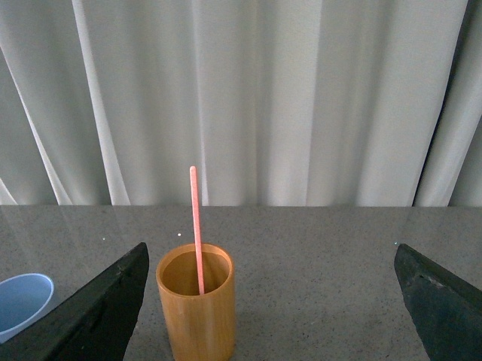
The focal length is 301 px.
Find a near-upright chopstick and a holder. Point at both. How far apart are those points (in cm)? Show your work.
Near-upright chopstick: pixel (197, 226), depth ≈ 33.9 cm
Holder: pixel (194, 311), depth ≈ 28.9 cm
Offset in the image plane ≈ 7.6 cm
Depth offset = 33.9 - 28.9 = 5.0 cm
Total distance = √(offset in the image plane² + depth offset²) = √(7.6² + 5.0²) = 9.1 cm
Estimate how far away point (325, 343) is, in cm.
37.4
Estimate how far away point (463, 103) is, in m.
0.523
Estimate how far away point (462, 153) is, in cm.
56.7
